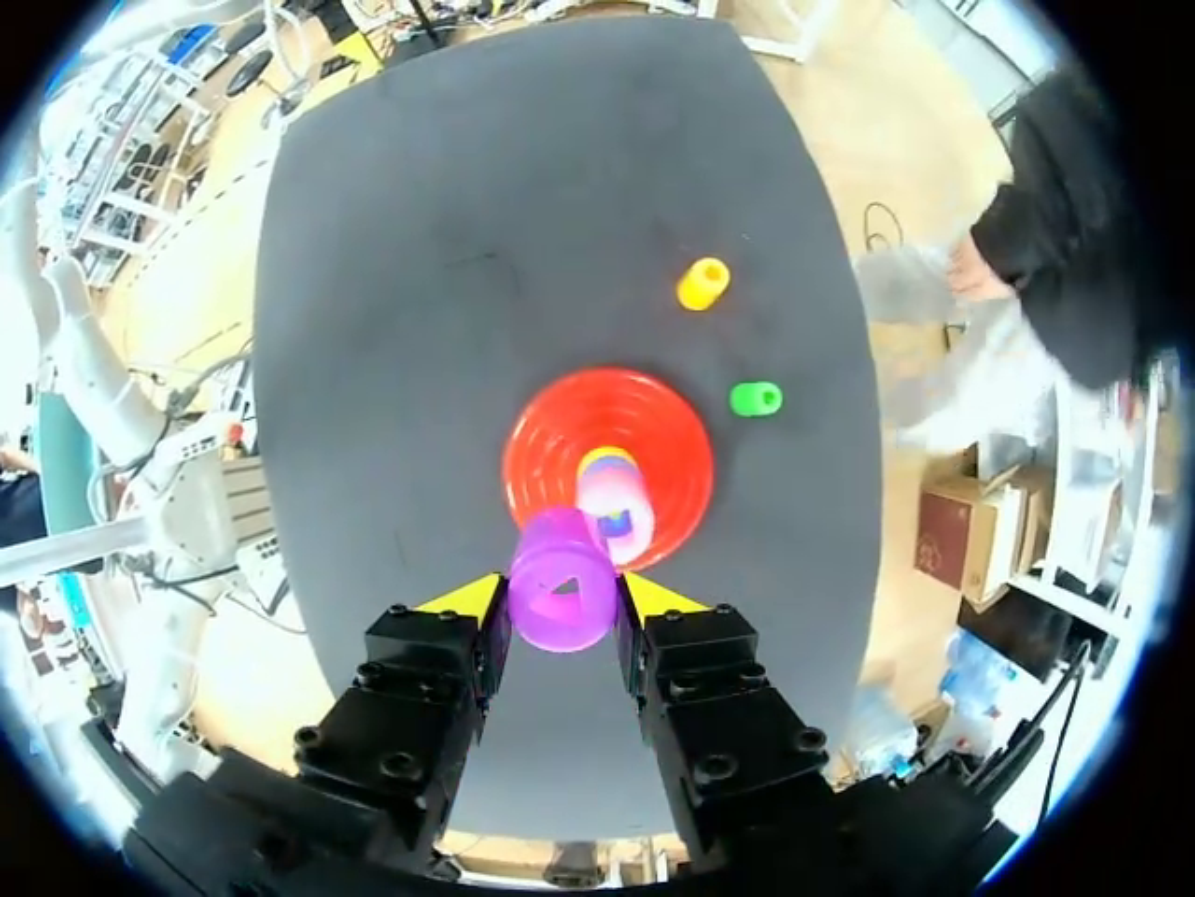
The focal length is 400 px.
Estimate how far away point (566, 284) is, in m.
0.325
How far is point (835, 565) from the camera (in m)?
0.316
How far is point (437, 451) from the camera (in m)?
0.344
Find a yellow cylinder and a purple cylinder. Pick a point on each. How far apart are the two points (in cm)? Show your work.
Yellow cylinder: at (702, 284), depth ≈ 27.3 cm
Purple cylinder: at (574, 587), depth ≈ 11.1 cm
Difference in the image plane ≈ 18.7 cm
Depth difference = 27.3 - 11.1 = 16.2 cm
Total distance = √(difference in the image plane² + depth difference²) = √(18.7² + 16.2²) = 24.7 cm
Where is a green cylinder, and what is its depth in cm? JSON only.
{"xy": [753, 400], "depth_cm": 28.1}
